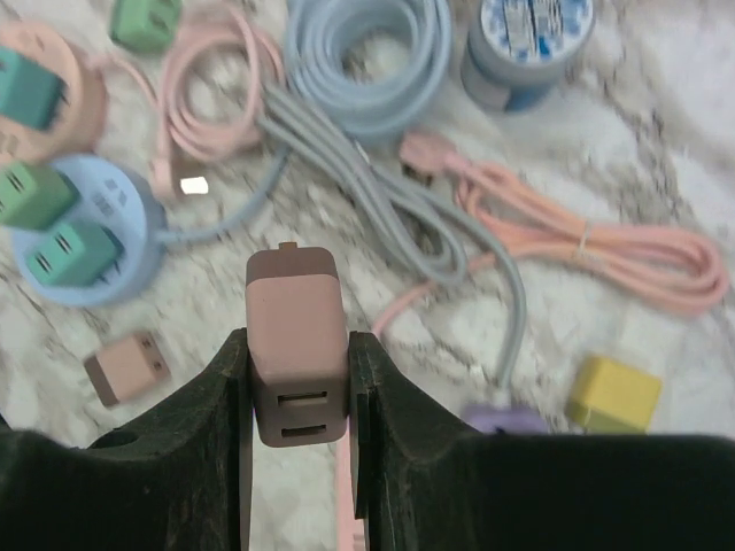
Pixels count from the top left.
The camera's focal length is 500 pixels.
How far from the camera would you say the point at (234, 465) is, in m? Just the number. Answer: 0.084
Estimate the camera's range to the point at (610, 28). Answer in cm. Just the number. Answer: 34.1
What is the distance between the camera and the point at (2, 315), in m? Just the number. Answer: 0.371
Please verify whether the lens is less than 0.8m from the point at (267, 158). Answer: yes
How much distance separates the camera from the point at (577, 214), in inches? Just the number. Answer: 13.2
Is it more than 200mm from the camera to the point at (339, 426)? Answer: no
